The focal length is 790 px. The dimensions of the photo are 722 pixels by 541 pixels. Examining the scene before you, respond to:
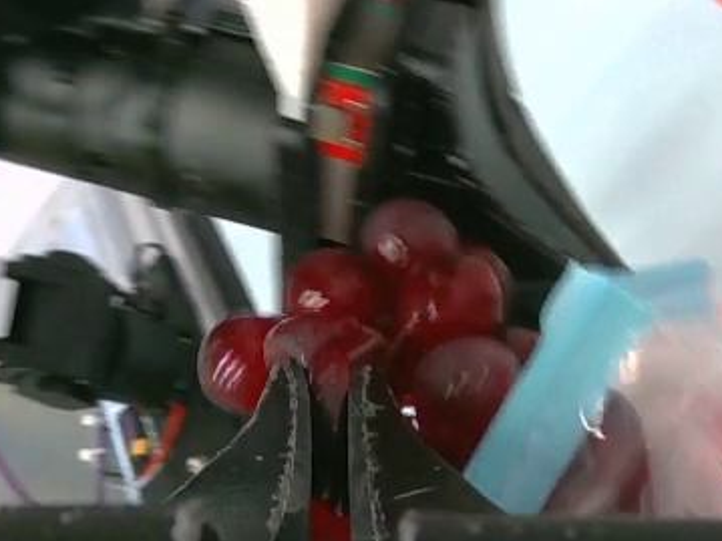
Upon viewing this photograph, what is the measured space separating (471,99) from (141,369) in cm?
39.3

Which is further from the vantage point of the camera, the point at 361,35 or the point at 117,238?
the point at 117,238

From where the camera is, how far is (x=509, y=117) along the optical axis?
19.7cm

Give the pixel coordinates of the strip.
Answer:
[570, 389]

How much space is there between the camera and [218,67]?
19.1 cm

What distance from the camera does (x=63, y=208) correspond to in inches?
29.41

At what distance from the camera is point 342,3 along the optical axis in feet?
0.548

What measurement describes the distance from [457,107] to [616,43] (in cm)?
28.2

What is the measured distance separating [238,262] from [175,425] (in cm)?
12.1

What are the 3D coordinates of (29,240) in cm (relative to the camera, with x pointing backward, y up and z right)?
(-77.4, 3.1, -32.7)

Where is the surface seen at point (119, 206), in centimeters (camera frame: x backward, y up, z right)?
(-68.3, 5.7, -20.9)

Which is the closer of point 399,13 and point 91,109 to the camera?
point 399,13

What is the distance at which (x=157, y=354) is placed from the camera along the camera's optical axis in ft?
1.725

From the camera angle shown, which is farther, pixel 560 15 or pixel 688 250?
pixel 560 15

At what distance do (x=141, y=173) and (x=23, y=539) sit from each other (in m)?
0.175

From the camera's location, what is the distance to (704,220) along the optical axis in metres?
0.363

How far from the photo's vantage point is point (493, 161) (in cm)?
18.9

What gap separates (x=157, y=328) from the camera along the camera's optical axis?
532 mm
